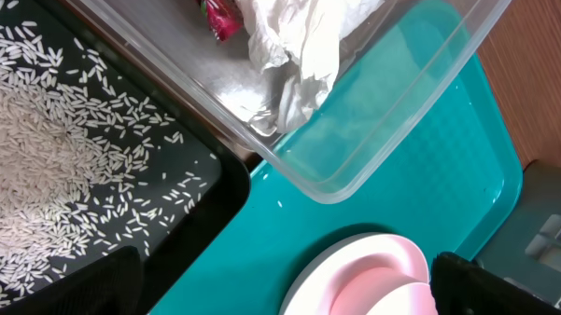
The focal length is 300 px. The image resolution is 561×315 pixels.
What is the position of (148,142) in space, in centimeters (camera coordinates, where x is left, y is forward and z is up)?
(9.1, 21.2, 1.1)

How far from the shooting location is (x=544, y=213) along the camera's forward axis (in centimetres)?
35.4

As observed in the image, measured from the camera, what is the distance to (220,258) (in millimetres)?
254

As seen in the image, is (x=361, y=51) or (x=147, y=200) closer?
(x=147, y=200)

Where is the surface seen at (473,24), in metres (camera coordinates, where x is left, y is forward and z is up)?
(-0.105, 0.161, 0.073)

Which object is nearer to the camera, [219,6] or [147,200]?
[219,6]

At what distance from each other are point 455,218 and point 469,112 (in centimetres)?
13.0

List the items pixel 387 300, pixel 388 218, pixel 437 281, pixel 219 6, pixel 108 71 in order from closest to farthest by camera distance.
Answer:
pixel 437 281 → pixel 219 6 → pixel 108 71 → pixel 387 300 → pixel 388 218

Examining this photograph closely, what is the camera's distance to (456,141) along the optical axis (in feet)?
1.087

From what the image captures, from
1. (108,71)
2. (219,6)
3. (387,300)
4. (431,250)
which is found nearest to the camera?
(219,6)

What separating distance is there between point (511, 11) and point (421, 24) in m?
0.143

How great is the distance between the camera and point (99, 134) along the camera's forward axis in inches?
7.84

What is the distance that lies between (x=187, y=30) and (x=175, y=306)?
213 millimetres

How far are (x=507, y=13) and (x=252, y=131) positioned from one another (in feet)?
1.027

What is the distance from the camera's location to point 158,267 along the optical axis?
0.758 feet

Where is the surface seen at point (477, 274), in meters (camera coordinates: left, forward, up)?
(-0.049, 0.074, -0.029)

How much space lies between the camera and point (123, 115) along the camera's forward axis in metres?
0.202

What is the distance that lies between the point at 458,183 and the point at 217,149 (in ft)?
0.938

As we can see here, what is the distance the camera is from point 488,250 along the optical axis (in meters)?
0.369

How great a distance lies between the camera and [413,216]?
1.095 ft

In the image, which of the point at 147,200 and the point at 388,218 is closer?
the point at 147,200

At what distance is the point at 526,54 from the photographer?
1.137 ft
